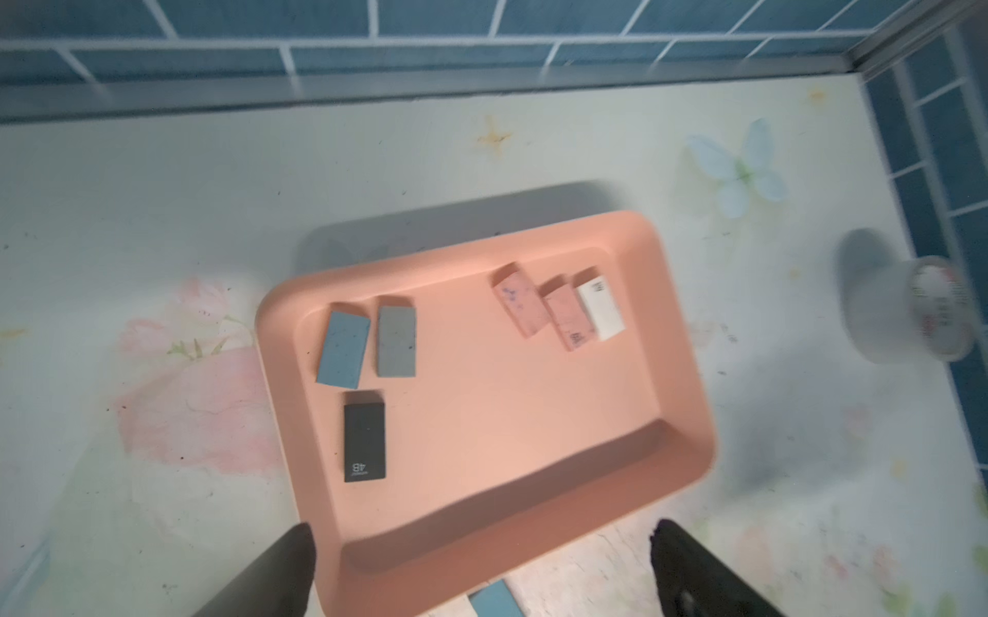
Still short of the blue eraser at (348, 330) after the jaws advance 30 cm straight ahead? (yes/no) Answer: No
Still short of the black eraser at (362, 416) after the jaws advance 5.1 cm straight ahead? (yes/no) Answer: Yes
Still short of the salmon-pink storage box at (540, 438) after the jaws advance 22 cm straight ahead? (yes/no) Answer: No
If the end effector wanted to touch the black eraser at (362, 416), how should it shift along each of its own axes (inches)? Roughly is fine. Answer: 3 in to the left; 2 in down; 4 in forward
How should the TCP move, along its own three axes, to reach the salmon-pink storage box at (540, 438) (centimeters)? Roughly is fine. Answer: 4 cm to the right; 10 cm down; 13 cm forward
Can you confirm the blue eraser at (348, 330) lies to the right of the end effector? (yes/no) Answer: No
